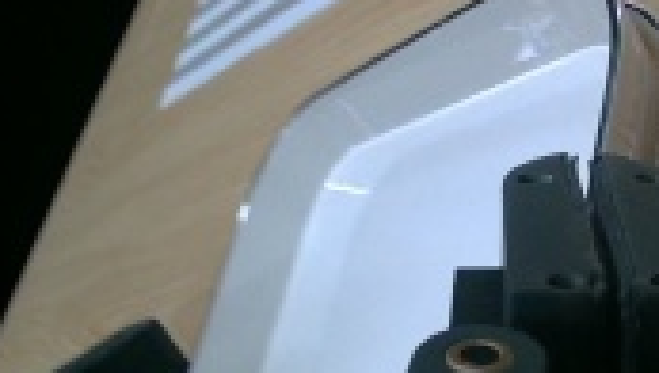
1. Give me the depth of the spot at pixel (569, 62). [centimetres] Roughly is fine. Number only.
17
2. Does the spot at pixel (588, 81) lie farther from the camera than the spot at pixel (302, 344)?
nope
3. which one is more distant the spot at pixel (493, 211) or the spot at pixel (386, 211)
spot at pixel (386, 211)
4. Work out how far the spot at pixel (451, 146) is from the camera's viewpoint. [centimetres] Roughly is fine. Number only.
20
5. What is the Euclidean distance between the spot at pixel (474, 89) and the spot at pixel (302, 344)? [centimetres] Roughly is fine. Number only.
8
6. Guess how far the spot at pixel (474, 89) is from the lens. [centimetres] Roughly is fine. Number only.
20
